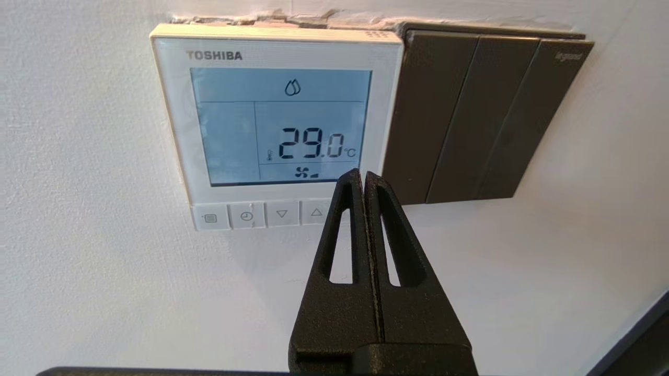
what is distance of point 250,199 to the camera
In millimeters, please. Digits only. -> 150
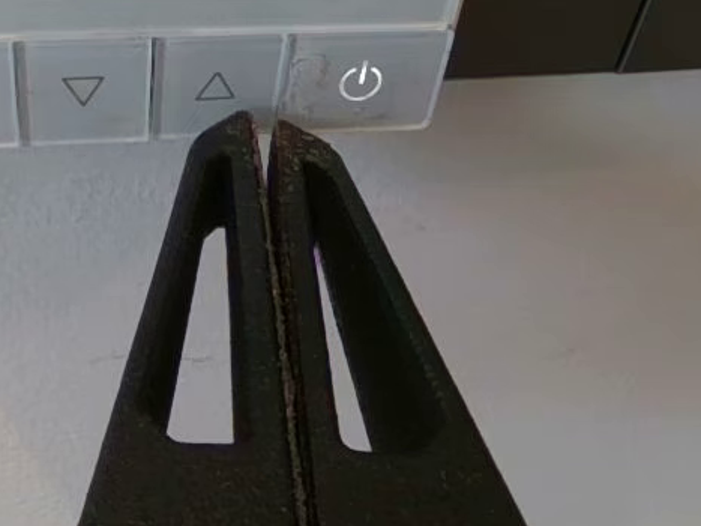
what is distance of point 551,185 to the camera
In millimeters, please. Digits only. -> 170
